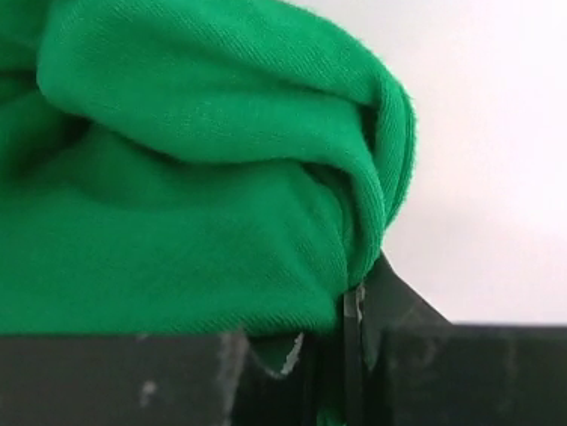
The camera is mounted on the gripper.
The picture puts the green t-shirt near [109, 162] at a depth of 0.118 meters.
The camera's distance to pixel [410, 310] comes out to 0.090 meters.
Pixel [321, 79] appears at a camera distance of 0.105 meters.
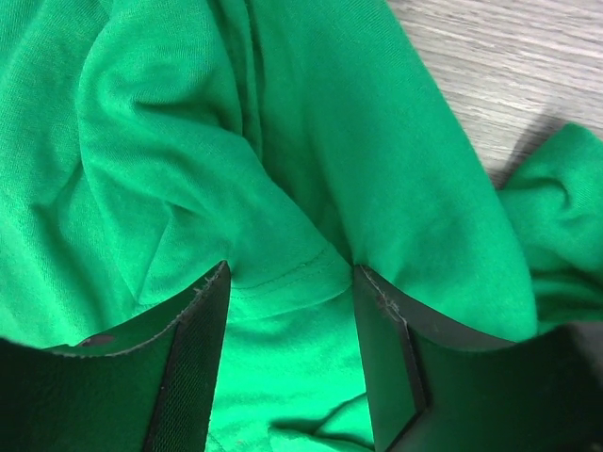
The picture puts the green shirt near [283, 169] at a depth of 0.151 meters.
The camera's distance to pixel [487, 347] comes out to 0.066 meters.
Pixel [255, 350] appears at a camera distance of 0.177 meters.
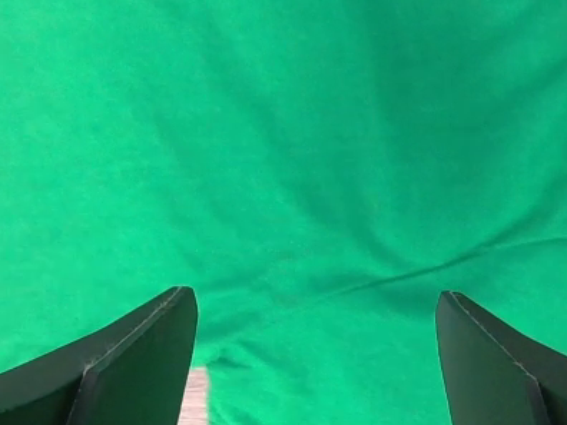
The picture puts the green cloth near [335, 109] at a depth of 0.214 meters.
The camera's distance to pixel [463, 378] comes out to 0.120 meters.
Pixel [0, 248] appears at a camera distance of 0.309 meters.
